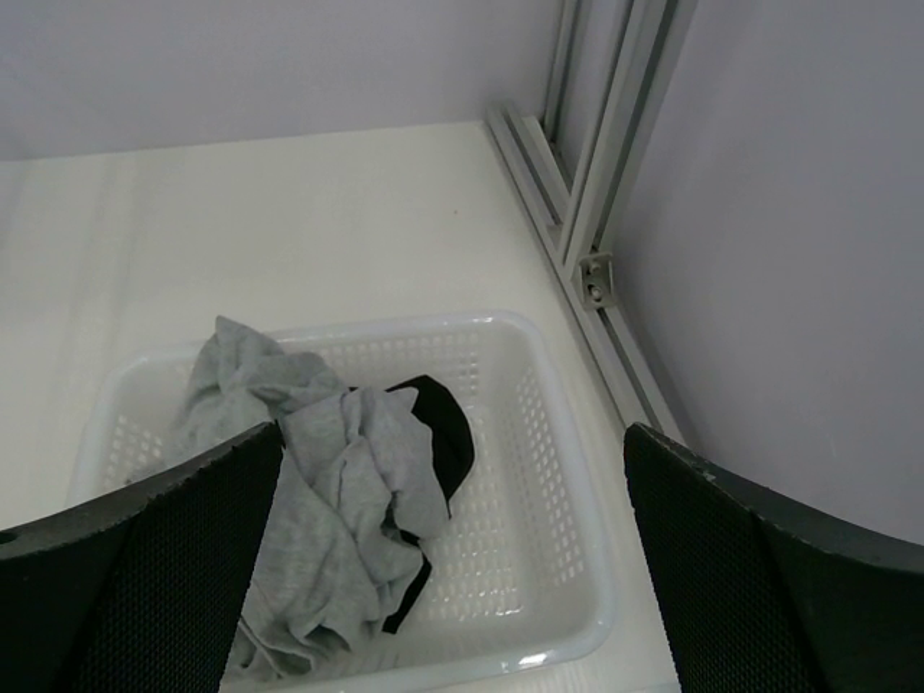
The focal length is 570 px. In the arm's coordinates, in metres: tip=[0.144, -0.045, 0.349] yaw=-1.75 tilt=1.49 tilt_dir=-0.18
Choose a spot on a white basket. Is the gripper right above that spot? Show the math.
White basket: at (517, 595)
Where the gripper would land: (442, 634)
Offset right in the picture ≈ 0.059 m
Offset up in the picture ≈ 0.029 m
Picture right, in the arm's axes = (cos(yaw), sin(yaw)) = (cos(-1.75), sin(-1.75)) = (-0.178, -0.984)
Picture up, in the arm's axes = (-sin(yaw), cos(yaw)) = (0.984, -0.178)
Move = offset right · picture right + offset up · picture up = 0.059 · (-0.178, -0.984) + 0.029 · (0.984, -0.178) = (0.018, -0.063) m
Target = tip + move = (0.144, -0.045) + (0.018, -0.063) = (0.162, -0.108) m
Length of the move = √(0.018² + (-0.063)²) = 0.066 m
Lined up (within 0.02 m)? 0.066 ≥ 0.02, so no
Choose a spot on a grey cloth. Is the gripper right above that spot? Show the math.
Grey cloth: at (335, 569)
Where the gripper would land: (442, 634)
Offset right in the picture ≈ -0.065 m
Offset up in the picture ≈ 0.019 m
Picture right, in the arm's axes = (cos(yaw), sin(yaw)) = (cos(-1.75), sin(-1.75)) = (-0.178, -0.984)
Picture up, in the arm's axes = (-sin(yaw), cos(yaw)) = (0.984, -0.178)
Move = offset right · picture right + offset up · picture up = -0.065 · (-0.178, -0.984) + 0.019 · (0.984, -0.178) = (0.030, 0.061) m
Target = tip + move = (0.144, -0.045) + (0.030, 0.061) = (0.174, 0.016) m
Length of the move = √(0.030² + 0.061²) = 0.068 m
Lined up (within 0.02 m)? 0.068 ≥ 0.02, so no
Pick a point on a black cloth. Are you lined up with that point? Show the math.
Black cloth: at (438, 410)
Where the gripper would land: (442, 634)
Offset right in the picture ≈ -0.007 m
Offset up in the picture ≈ 0.162 m
Picture right, in the arm's axes = (cos(yaw), sin(yaw)) = (cos(-1.75), sin(-1.75)) = (-0.178, -0.984)
Picture up, in the arm's axes = (-sin(yaw), cos(yaw)) = (0.984, -0.178)
Move = offset right · picture right + offset up · picture up = -0.007 · (-0.178, -0.984) + 0.162 · (0.984, -0.178) = (0.161, -0.022) m
Target = tip + move = (0.144, -0.045) + (0.161, -0.022) = (0.305, -0.067) m
Length of the move = √(0.161² + (-0.022)²) = 0.162 m
Lined up (within 0.02 m)? 0.162 ≥ 0.02, so no
